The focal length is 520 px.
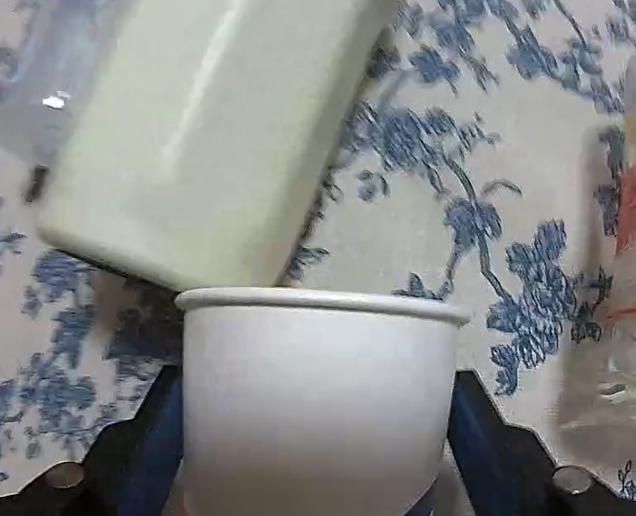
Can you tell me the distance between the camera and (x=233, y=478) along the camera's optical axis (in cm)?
8.3

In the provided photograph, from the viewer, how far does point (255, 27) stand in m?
0.113

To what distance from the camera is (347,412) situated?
8.1cm

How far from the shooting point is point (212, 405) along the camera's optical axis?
0.287 ft

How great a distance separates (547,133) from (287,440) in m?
0.140

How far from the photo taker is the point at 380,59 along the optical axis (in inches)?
7.31

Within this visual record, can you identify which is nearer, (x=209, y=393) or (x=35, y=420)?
(x=209, y=393)

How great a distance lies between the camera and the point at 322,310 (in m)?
0.083

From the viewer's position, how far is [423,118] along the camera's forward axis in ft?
0.567

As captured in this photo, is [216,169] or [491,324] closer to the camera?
[216,169]

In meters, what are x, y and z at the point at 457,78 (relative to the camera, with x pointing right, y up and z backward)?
(0.052, 0.066, -0.177)

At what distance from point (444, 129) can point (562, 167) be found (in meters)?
0.043

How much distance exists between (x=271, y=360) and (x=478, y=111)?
128 millimetres

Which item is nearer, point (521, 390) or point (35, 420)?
point (521, 390)

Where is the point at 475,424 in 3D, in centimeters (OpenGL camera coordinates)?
(3.0, -3.2, -9.2)

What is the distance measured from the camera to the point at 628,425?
0.420ft

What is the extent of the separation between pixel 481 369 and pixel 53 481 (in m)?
0.116
